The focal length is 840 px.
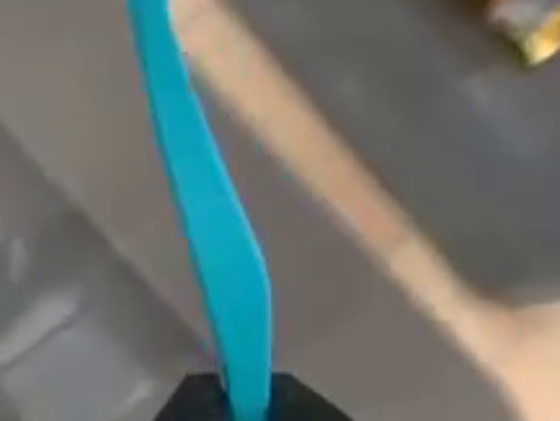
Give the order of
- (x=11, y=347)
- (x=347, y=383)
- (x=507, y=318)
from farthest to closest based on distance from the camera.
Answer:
1. (x=507, y=318)
2. (x=347, y=383)
3. (x=11, y=347)

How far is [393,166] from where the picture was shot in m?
0.271

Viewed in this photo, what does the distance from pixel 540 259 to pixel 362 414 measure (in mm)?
81

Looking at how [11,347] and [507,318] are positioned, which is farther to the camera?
[507,318]

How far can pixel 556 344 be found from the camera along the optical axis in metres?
0.275

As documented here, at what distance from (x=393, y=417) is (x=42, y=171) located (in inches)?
4.81

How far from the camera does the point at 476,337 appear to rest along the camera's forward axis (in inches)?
10.41

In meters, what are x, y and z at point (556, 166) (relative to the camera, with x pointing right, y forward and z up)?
(0.090, 0.295, 0.014)

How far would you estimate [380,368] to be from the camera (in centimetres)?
24.8

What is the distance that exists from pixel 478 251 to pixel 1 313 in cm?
14.8

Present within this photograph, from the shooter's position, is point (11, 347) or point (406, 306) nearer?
point (11, 347)

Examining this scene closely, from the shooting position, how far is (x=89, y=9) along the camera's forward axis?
0.247 meters

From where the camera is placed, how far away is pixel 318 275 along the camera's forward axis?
25.0 cm

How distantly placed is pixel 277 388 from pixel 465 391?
0.169 metres

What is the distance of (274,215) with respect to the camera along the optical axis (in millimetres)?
250

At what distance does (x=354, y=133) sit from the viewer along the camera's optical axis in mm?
269

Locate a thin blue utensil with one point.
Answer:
(187, 122)

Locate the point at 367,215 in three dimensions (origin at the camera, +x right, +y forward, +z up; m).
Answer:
(0.026, 0.262, -0.002)
